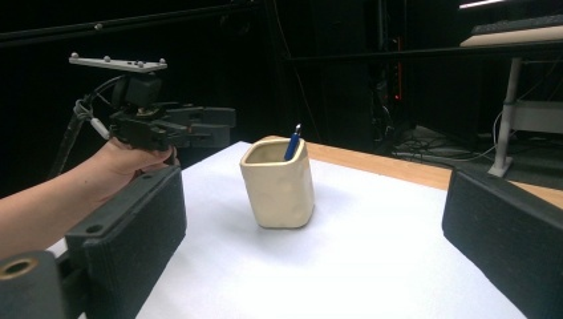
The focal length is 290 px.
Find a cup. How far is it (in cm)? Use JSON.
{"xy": [278, 181], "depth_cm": 36.9}
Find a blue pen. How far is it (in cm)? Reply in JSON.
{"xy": [294, 142], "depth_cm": 41.4}
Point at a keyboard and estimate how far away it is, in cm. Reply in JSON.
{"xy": [546, 21], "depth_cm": 108.7}
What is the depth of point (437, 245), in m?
0.336
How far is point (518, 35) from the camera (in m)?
1.032
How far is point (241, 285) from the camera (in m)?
0.335
